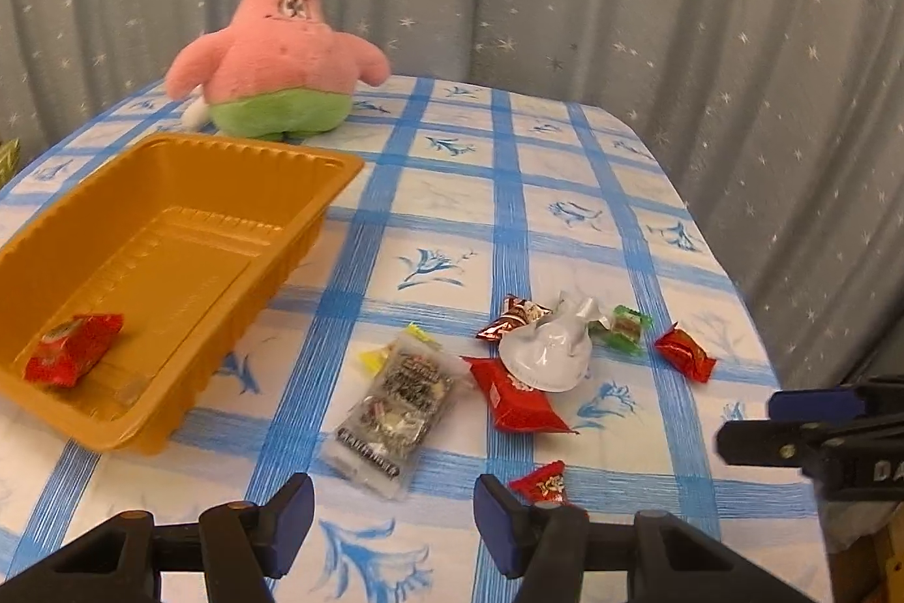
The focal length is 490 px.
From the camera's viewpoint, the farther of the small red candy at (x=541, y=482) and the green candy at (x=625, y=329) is the green candy.
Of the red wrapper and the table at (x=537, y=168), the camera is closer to the red wrapper.
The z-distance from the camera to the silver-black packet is 24 centimetres.
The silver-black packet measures 4 centimetres across.
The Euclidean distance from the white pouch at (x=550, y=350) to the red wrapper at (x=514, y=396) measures 4 centimetres.
